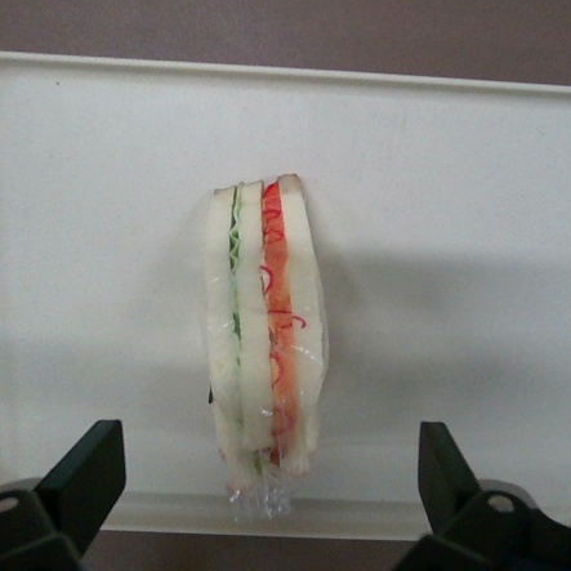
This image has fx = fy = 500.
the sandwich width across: 5.4 cm
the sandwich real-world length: 14.4 cm
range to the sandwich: 21.8 cm
